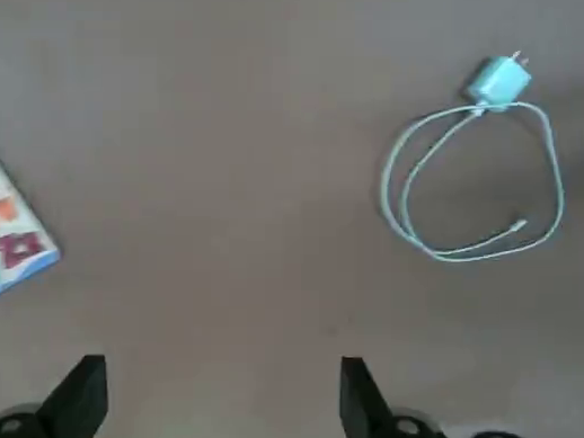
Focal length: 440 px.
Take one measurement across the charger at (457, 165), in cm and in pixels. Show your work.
Real size ≈ 20.2 cm
Edges: (380, 184), (553, 143)
Size in the image = √((553 - 380)² + (184 - 143)²) = 178 px
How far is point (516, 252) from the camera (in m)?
0.530
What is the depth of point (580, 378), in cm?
58.6
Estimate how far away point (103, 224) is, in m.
0.503
